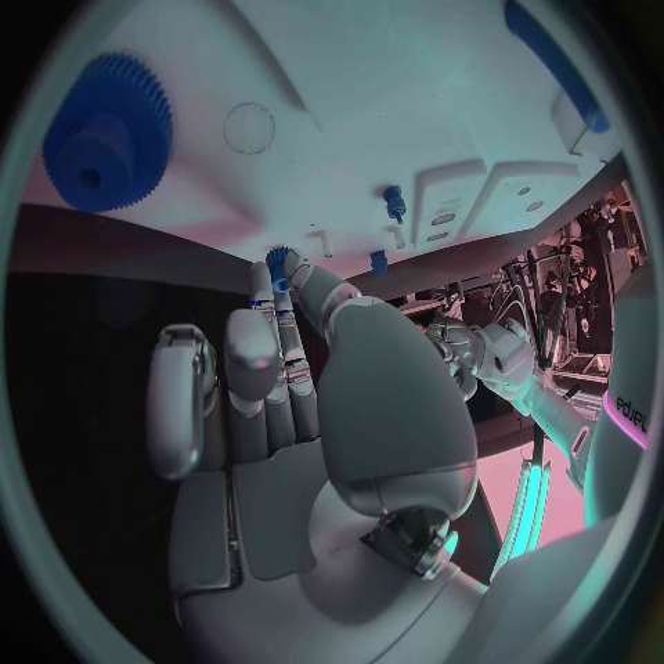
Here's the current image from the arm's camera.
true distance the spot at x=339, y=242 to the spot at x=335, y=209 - 2.0 inches
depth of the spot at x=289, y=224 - 5.3 inches
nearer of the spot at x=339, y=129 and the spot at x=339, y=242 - The spot at x=339, y=129
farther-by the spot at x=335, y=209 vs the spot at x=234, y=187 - 1.7 inches
